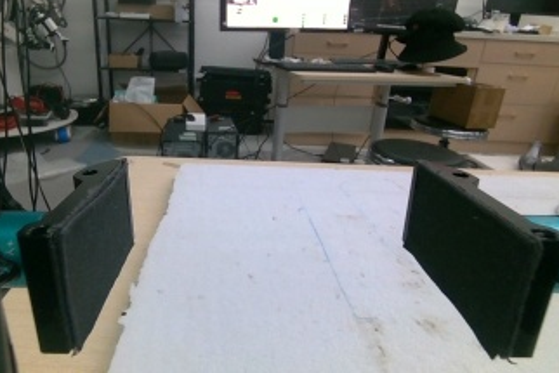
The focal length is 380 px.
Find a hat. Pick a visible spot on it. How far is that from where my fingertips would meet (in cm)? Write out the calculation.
Where the fingertips would meet: at (264, 190), depth ≈ 11.4 cm
Hat: at (433, 23), depth ≈ 155.5 cm
Ahead = object depth − fingertip depth = 155.5 − 11.4 = 144.1 cm
Right of the fingertips ≈ 82.2 cm
Down from the fingertips ≈ -59.7 cm
Straight-line distance = √(ahead² + right² + down²) = √(144.1² + 82.2² + (-59.7)²) = 176.3 cm
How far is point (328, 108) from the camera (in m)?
2.041
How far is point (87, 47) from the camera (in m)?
3.017
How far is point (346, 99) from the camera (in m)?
2.570
